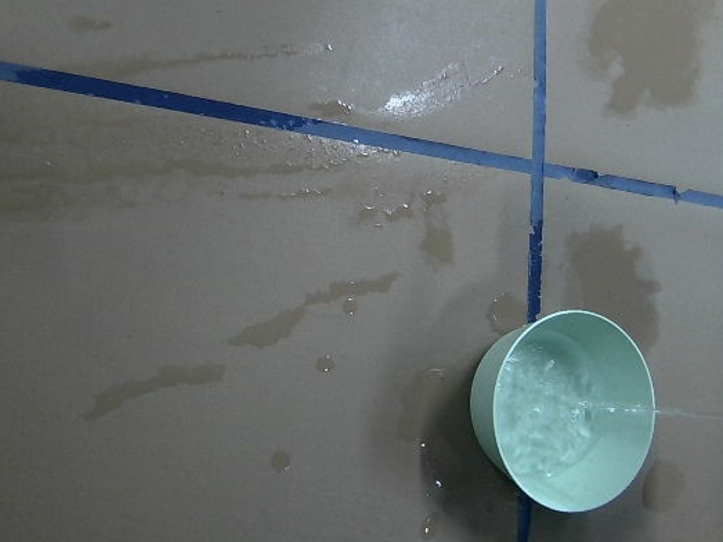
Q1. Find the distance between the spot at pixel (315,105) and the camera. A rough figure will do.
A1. Its depth is about 39 centimeters.

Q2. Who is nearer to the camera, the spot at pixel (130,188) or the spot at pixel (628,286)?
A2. The spot at pixel (130,188), by the look of it.

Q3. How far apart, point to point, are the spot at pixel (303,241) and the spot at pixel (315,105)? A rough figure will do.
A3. Close to 8 centimeters.

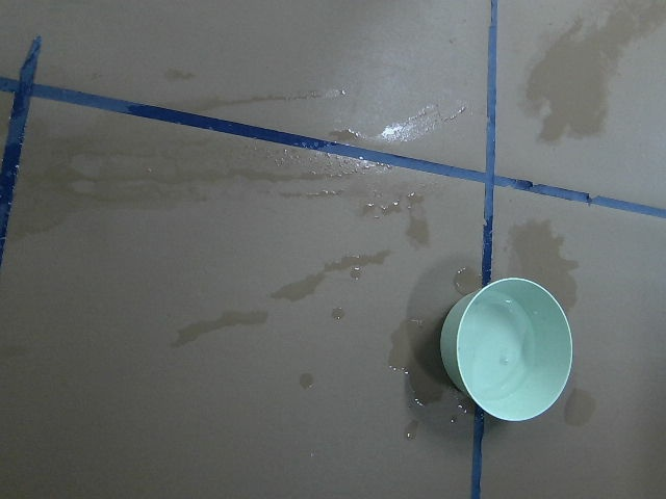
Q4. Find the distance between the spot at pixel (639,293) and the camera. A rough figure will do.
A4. Its depth is about 52 centimeters.

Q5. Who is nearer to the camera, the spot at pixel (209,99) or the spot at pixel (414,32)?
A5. The spot at pixel (209,99), by the look of it.

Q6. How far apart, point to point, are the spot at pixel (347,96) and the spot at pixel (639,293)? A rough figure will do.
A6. Close to 38 centimeters.

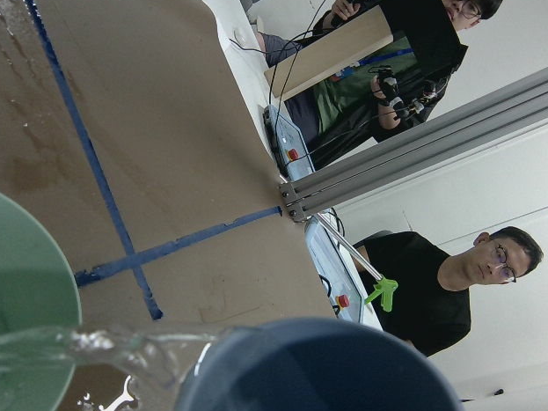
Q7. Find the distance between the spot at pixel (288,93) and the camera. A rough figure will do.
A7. Its depth is about 133 centimeters.

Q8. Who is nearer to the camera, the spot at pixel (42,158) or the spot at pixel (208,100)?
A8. The spot at pixel (42,158), by the look of it.

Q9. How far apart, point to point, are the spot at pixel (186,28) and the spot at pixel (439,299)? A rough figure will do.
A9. Close to 133 centimeters.

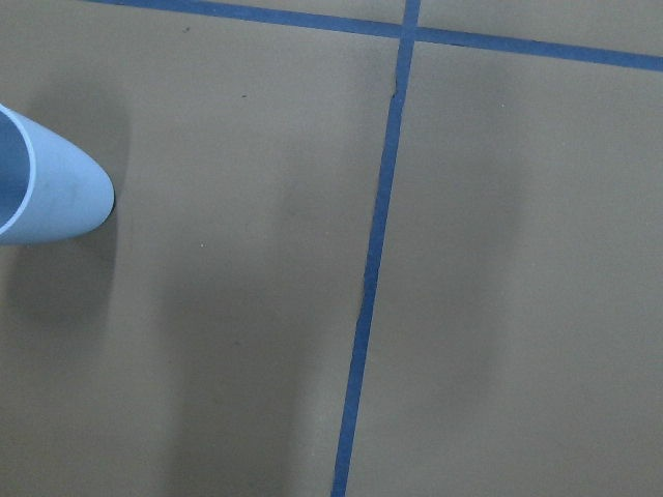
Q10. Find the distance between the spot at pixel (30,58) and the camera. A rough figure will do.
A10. Its depth is about 35 centimeters.

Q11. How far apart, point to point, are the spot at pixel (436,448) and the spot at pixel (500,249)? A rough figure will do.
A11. Close to 15 centimeters.

